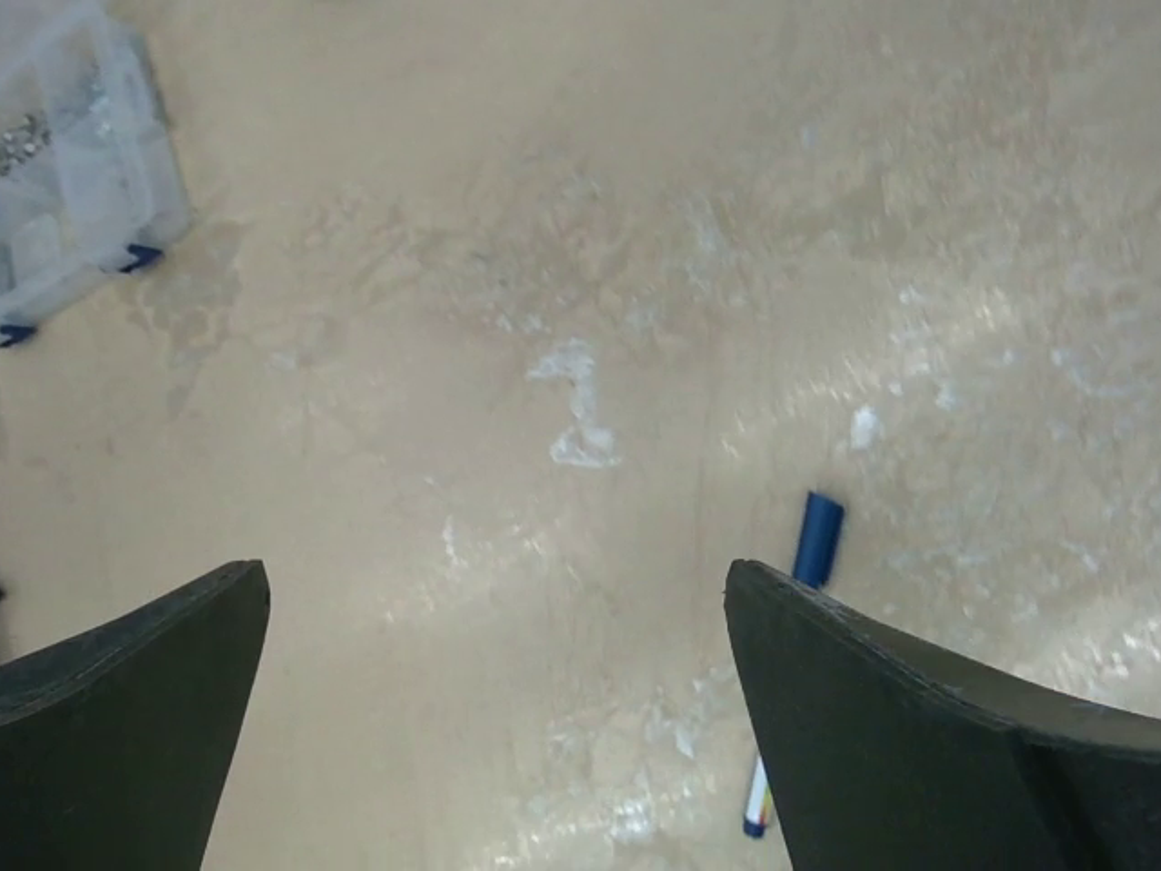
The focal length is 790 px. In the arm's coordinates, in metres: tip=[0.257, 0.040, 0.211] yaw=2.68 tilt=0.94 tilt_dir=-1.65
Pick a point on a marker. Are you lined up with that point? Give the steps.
Marker: at (822, 512)
Where the gripper would land if it went straight down: (712, 523)
Gap right in the image ≈ 0.044 m
Gap up in the image ≈ 0.006 m
Image right, in the arm's axes = (cos(yaw), sin(yaw)) = (cos(2.68), sin(2.68)) = (-0.895, 0.445)
Image up, in the arm's axes = (-sin(yaw), cos(yaw)) = (-0.445, -0.895)
Move = gap right · image right + gap up · image up = 0.044 · (-0.895, 0.445) + 0.006 · (-0.445, -0.895) = (-0.042, 0.014) m
New position = tip + move = (0.257, 0.040) + (-0.042, 0.014) = (0.215, 0.054) m
Length of the move = √((-0.042)² + 0.014²) = 0.044 m
Lined up (within 0.02 m)? 0.044 ≥ 0.02, so no
